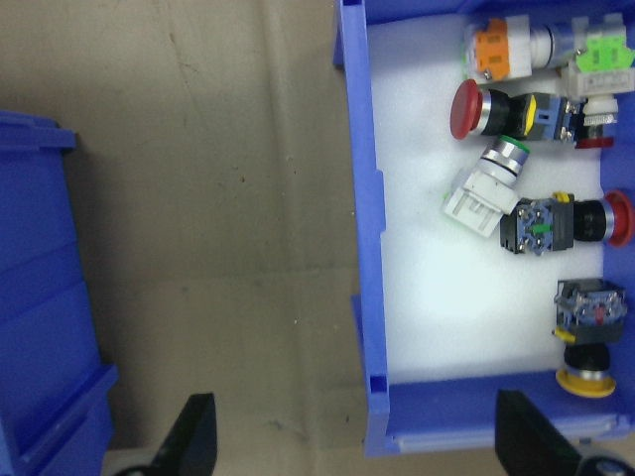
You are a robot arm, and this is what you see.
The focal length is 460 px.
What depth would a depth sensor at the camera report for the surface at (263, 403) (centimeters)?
38.9 cm
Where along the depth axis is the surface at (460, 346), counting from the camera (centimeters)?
36.4 cm
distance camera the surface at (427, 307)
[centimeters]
35.5 cm
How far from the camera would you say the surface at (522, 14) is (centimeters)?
30.2 cm
